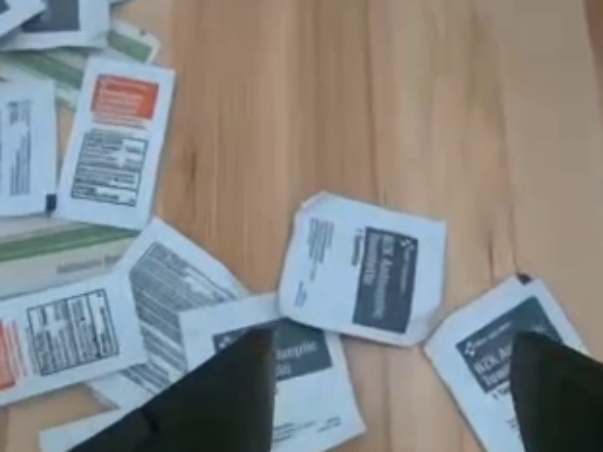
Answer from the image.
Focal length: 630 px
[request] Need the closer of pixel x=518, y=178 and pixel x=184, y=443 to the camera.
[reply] pixel x=184, y=443
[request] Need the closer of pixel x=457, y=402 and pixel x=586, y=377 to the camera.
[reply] pixel x=586, y=377
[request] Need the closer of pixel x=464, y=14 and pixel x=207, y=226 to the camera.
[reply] pixel x=207, y=226
